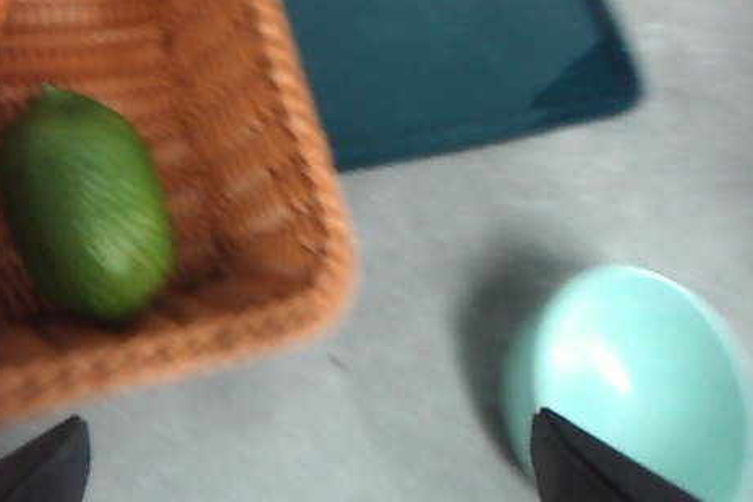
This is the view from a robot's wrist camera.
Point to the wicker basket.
<268, 174>
